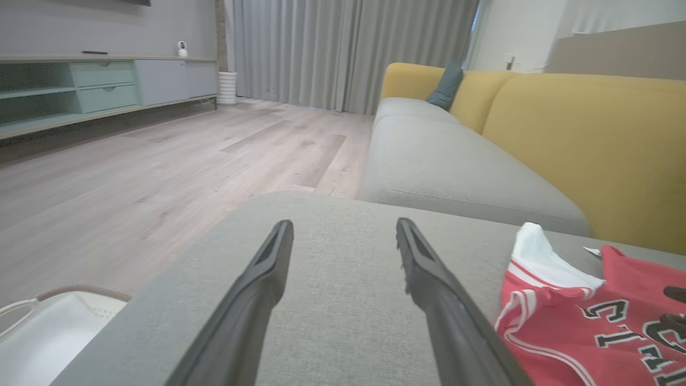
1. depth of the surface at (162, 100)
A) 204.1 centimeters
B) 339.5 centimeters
A)
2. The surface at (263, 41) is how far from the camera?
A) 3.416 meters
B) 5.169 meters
A)
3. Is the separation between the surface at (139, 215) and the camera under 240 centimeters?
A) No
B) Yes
B)
